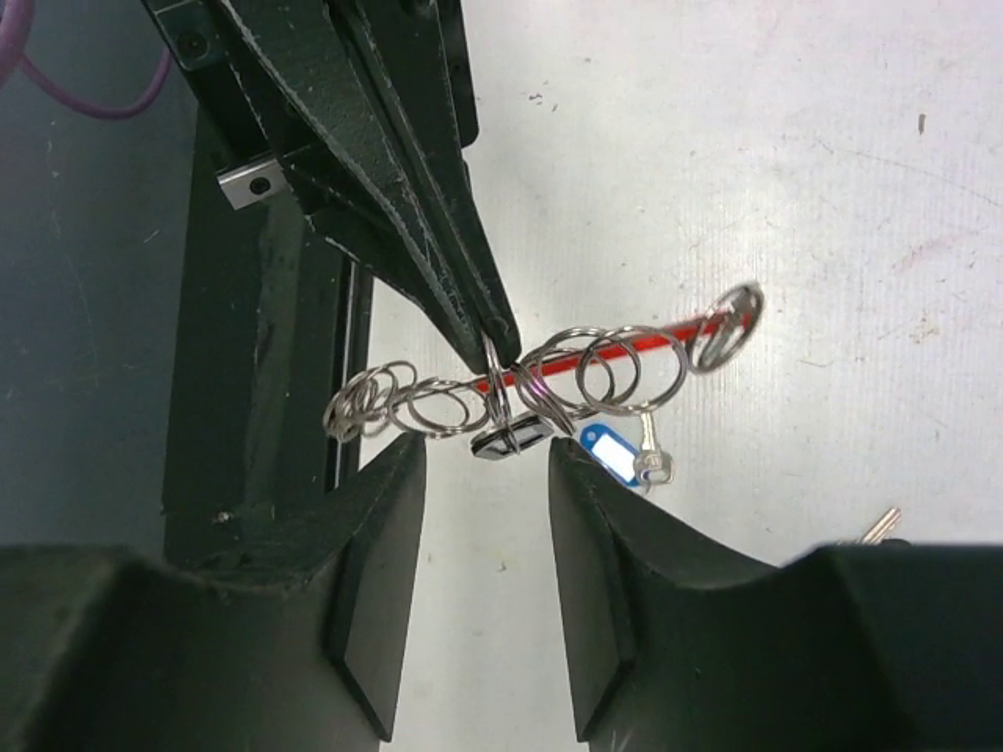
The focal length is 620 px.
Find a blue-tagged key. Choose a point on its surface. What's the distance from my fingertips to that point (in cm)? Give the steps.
Where the fingertips would meet: at (486, 451), depth ≈ 14.9 cm
Blue-tagged key: at (611, 451), depth ≈ 39.0 cm
Forward = object depth - fingertip depth = 39.0 - 14.9 = 24.1 cm
Right of the fingertips ≈ 7.5 cm
Down from the fingertips ≈ 3.1 cm
Straight-line distance = √(forward² + right² + down²) = √(24.1² + 7.5² + 3.1²) = 25.4 cm
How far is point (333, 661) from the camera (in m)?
0.06
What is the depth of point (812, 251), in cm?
37.4
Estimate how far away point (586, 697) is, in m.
0.09
